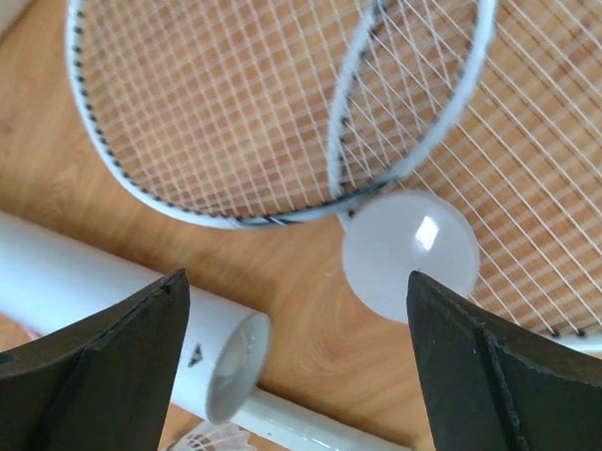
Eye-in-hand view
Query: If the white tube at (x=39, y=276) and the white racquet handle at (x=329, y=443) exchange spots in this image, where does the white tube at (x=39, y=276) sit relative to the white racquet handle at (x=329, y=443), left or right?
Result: Right.
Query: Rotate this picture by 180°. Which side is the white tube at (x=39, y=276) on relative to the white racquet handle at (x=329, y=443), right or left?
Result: Right.
